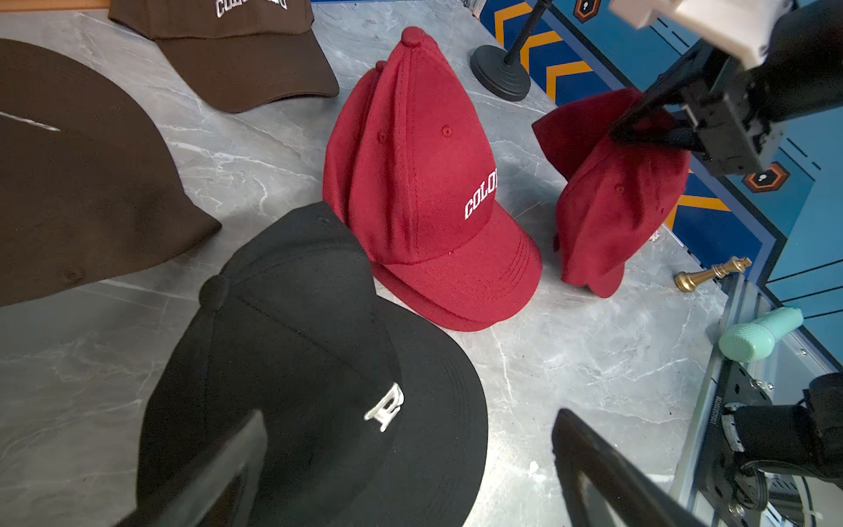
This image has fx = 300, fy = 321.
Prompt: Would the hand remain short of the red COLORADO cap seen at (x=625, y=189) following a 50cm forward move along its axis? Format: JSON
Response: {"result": false}

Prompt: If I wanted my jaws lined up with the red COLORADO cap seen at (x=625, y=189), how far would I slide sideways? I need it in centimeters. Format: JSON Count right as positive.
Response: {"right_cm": 20.6}

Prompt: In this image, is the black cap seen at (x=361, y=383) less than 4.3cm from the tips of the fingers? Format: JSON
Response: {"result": false}

